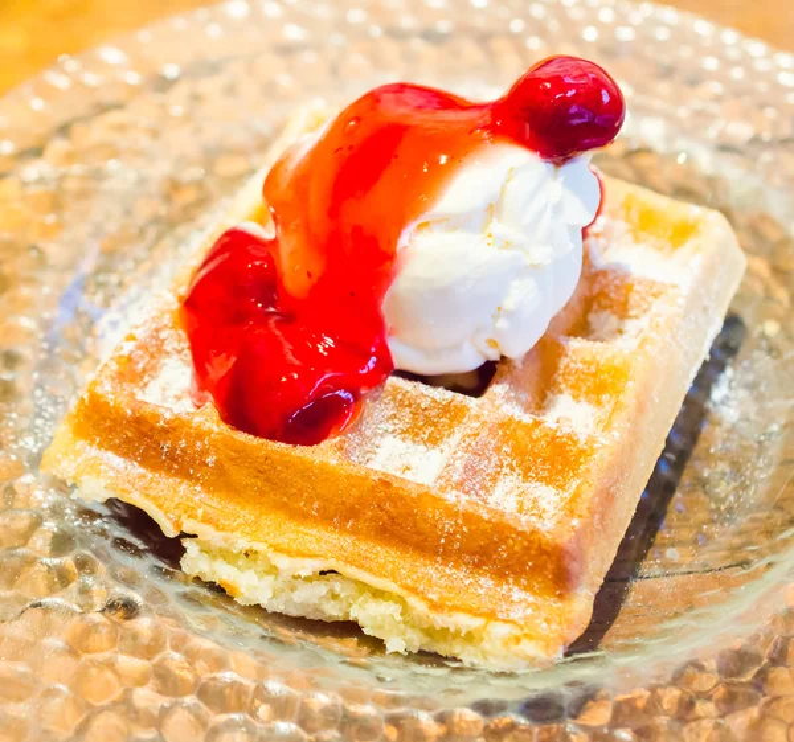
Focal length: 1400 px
(1) Estimate how far the dessert located at (x=383, y=445) lies from the scoop of vanilla ice cream located at (x=488, y=261) in the physical scene. Roughly is fine.
Solution: 0.04 m
(2) Would the dessert located at (x=383, y=445) make it through a 0.05 m-wide passage? (Y/N)
Solution: N
(3) Actual length of the drip of red sauce located at (x=350, y=236), please. Roughly is fine.
Solution: 0.09 m
(4) Not the length, the width: how wide is the waffle located at (x=429, y=454)? Roughly is fine.
Solution: 0.10 m
(5) What's the minimum gripper opening that fits around the drip of red sauce located at (x=350, y=236)? Roughly is fine.
Solution: 0.04 m
(6) How far into the scene is the scoop of vanilla ice cream located at (x=488, y=261), counting from the camera? Roughly is fine.
Solution: 0.24 m
(7) The waffle located at (x=429, y=454) to the drip of red sauce located at (x=350, y=236), how far? Roughly is fine.
Solution: 0.04 m
